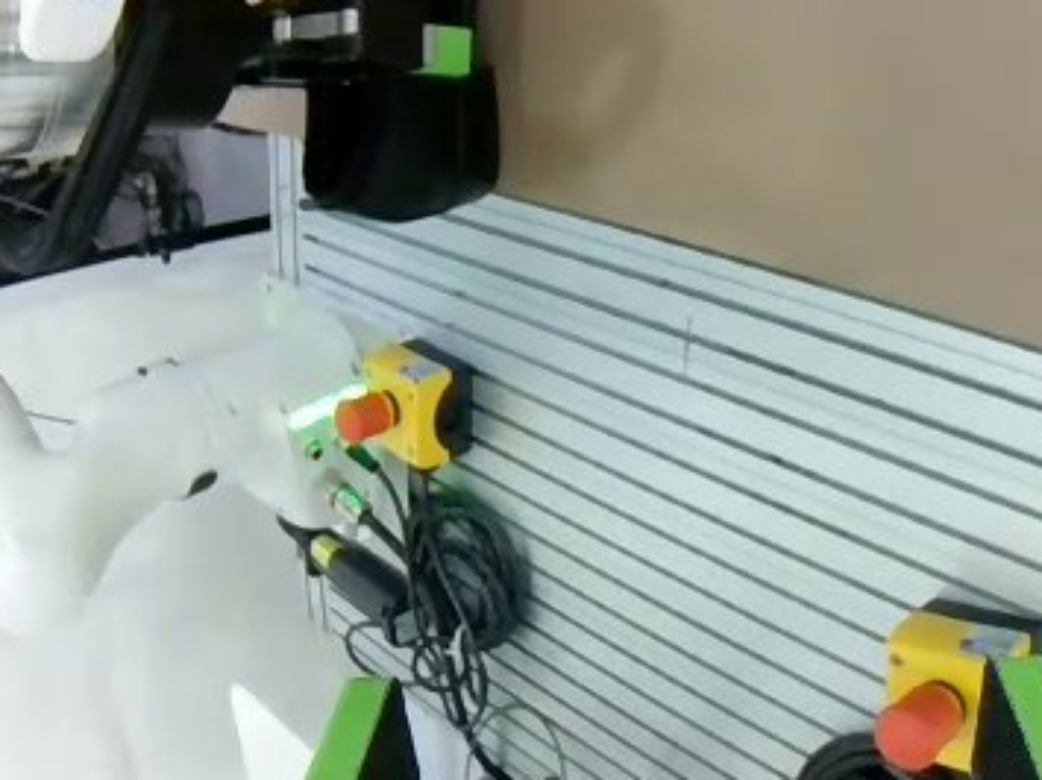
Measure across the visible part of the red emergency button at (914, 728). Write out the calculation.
Real size ≈ 5.0 cm
Edge pixels: (885, 758), (952, 692)
Apparent size = √((952 - 885)² + (758 - 692)²) = 94 px
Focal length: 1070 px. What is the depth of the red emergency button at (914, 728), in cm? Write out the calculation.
Depth = focal length × real size / apparent size = 1070 × 5.0 / 94 = 56.9 cm
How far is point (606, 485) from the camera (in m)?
0.775
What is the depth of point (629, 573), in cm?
78.6
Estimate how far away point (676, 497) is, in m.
0.732
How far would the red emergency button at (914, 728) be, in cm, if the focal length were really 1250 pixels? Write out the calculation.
Depth = focal length × real size / apparent size = 1250 × 5.0 / 94 = 66.5 cm
